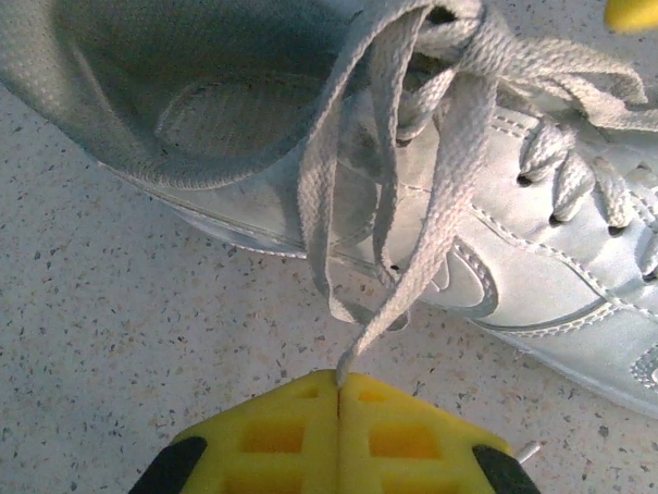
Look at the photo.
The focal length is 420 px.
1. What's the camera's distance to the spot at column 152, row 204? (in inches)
8.2 inches
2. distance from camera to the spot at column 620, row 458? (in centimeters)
14.7 centimeters
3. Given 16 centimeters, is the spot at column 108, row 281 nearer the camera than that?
no
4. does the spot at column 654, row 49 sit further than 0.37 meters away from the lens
no
